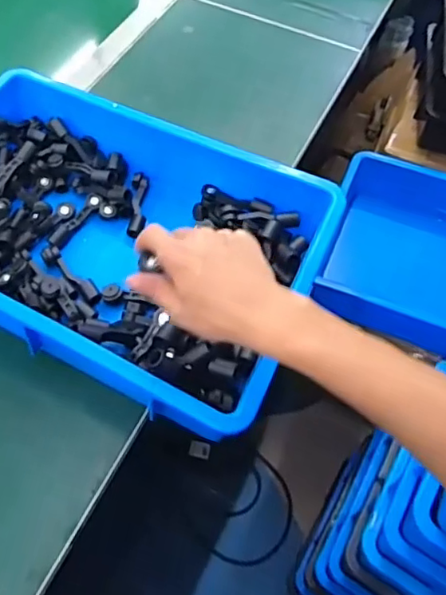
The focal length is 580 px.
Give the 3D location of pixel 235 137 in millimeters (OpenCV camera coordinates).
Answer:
(19, -243, 861)

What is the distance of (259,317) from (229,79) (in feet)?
1.87

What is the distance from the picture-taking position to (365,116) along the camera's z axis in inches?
55.09

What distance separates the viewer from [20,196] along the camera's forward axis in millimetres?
623

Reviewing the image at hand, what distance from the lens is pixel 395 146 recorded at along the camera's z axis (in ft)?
3.81

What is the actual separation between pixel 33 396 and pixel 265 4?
691mm

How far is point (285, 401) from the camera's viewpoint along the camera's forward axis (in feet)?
4.32

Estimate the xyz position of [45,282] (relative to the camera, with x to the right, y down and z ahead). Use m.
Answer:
(-0.178, -0.015, 0.564)

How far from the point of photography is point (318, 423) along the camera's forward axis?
128.6cm

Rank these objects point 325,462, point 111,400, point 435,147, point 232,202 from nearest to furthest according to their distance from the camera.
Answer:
1. point 111,400
2. point 232,202
3. point 435,147
4. point 325,462

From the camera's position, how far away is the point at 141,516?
1159mm

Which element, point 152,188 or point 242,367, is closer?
point 242,367

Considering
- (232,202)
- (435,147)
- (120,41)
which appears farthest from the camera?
(435,147)

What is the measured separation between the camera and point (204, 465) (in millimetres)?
1248

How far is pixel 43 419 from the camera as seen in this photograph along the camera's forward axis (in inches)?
20.86

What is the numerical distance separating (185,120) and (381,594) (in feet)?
2.17

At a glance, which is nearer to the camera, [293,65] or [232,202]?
[232,202]

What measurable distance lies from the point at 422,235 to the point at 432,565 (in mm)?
518

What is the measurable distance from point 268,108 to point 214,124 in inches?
3.32

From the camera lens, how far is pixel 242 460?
4.157 ft

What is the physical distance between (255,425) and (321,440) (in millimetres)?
133

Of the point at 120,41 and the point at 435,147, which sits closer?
the point at 120,41

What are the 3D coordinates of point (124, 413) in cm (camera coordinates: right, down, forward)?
(-9.1, 10.4, 54.1)
